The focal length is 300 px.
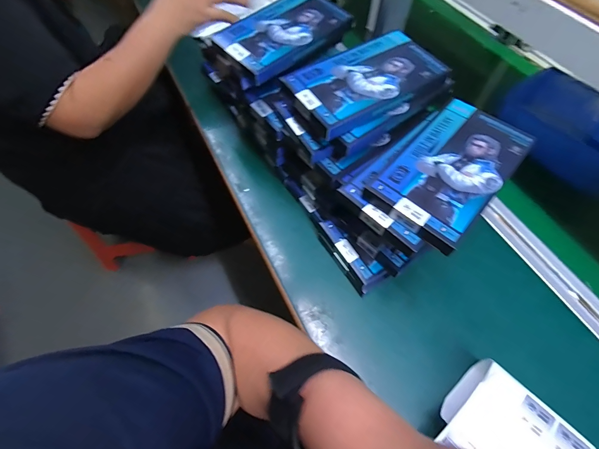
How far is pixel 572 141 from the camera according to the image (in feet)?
1.395

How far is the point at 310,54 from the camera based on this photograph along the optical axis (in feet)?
1.250

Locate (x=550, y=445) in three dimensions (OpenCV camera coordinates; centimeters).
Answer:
(21.7, 19.1, 26.1)

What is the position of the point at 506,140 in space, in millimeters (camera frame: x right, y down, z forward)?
(209, -85, 304)

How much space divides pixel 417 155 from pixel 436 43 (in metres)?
0.501

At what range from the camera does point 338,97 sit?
314 mm

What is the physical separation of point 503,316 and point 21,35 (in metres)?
0.713

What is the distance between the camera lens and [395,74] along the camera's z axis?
12.91 inches

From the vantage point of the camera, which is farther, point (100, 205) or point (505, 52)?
point (100, 205)

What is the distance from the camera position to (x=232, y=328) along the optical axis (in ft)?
0.928

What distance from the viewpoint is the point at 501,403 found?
0.908 feet

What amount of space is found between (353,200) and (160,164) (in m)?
0.672

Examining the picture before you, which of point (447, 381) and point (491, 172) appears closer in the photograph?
point (491, 172)

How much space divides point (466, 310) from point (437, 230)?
0.591 feet

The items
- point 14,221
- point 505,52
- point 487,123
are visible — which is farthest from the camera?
point 14,221

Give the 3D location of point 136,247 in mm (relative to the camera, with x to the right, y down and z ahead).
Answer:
(-570, 79, 1056)

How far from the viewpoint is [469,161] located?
0.965 feet

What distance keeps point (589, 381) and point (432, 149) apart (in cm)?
32.7

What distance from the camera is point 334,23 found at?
386 millimetres

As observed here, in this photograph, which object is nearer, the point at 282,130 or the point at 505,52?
the point at 282,130

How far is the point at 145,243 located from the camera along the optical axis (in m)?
0.938

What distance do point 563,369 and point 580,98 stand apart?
396 mm

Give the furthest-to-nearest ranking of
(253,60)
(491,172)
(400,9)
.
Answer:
(400,9) → (253,60) → (491,172)
